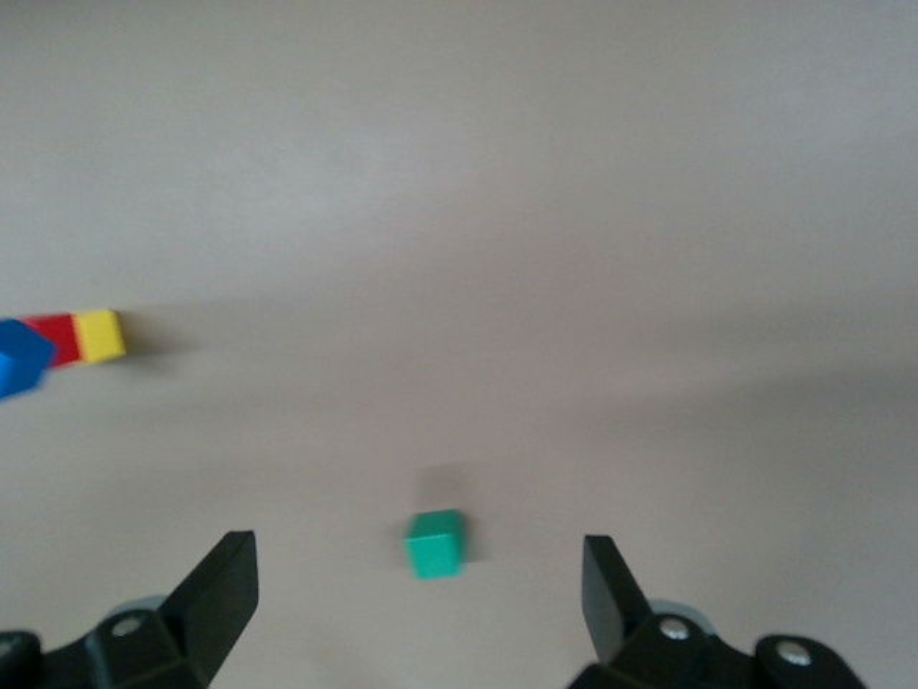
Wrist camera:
[request] Which way should I slide the picture under the crop box to centre the red block seen at [55, 329], left or right?
[reply] Right
[request] If the red block seen at [55, 329] were pushed to the left in the image, would it end up nearer the photo's centre?
[reply] No
